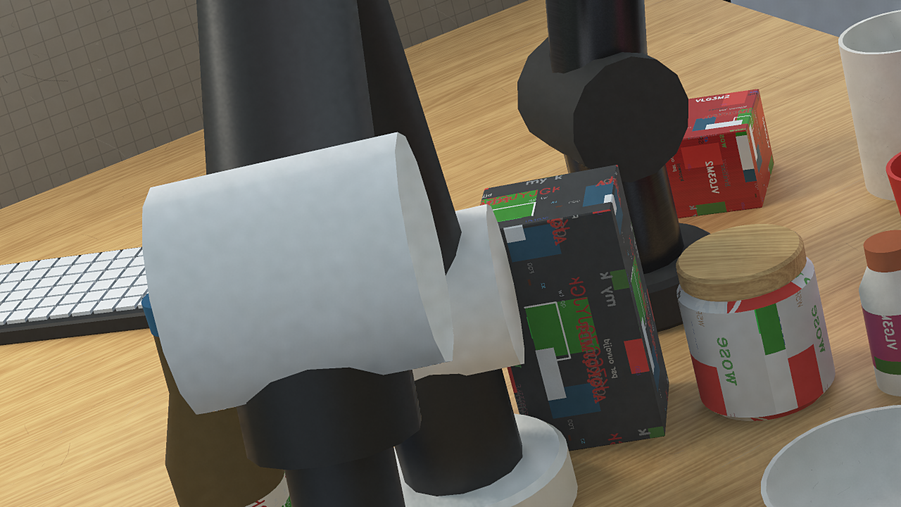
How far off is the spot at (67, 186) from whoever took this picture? About 2.13 metres from the camera.
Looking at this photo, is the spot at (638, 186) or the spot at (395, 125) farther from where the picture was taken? The spot at (638, 186) is more distant.
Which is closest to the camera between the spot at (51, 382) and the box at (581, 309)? The box at (581, 309) sits closer.
